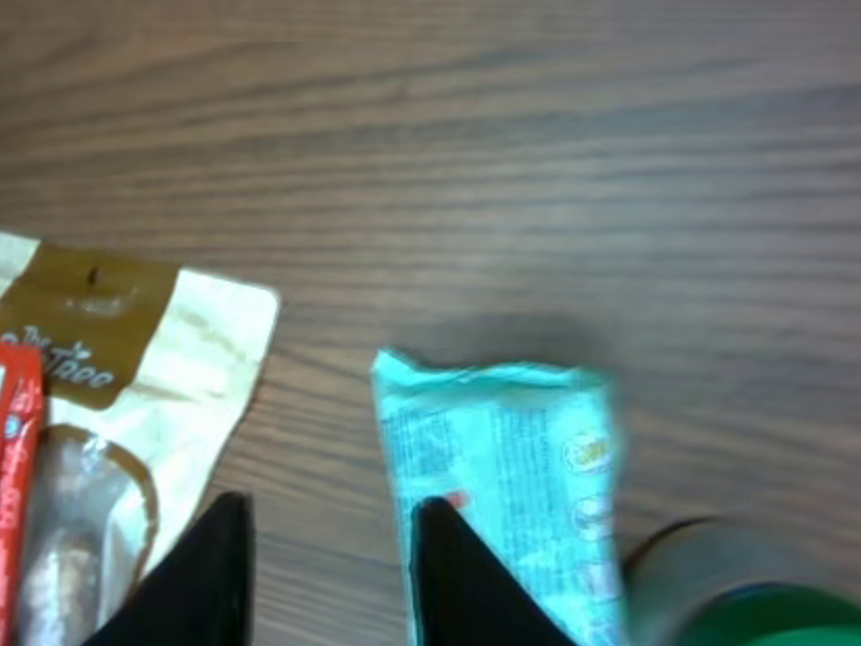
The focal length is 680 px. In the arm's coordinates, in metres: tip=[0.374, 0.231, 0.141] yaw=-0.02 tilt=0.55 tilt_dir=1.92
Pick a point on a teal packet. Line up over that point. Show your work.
Teal packet: at (501, 438)
Where the gripper would land: (426, 420)
Gap right in the image ~ 0.024 m
Gap up in the image ~ -0.005 m
Image right, in the arm's axes = (cos(yaw), sin(yaw)) = (cos(-0.02), sin(-0.02)) = (1.000, -0.020)
Image up, in the arm's axes = (-sin(yaw), cos(yaw)) = (0.020, 1.000)
Move = gap right * image right + gap up * image up = 0.024 * (1.000, -0.020) + (-0.005) * (0.020, 1.000) = (0.024, -0.005) m
New position = tip + move = (0.374, 0.231) + (0.024, -0.005) = (0.398, 0.226) m
Length of the move = sqrt(0.024**2 + (-0.005)**2) = 0.025 m
Lined up to begin with (within 0.02 m)? 0.025 >= 0.02, so no
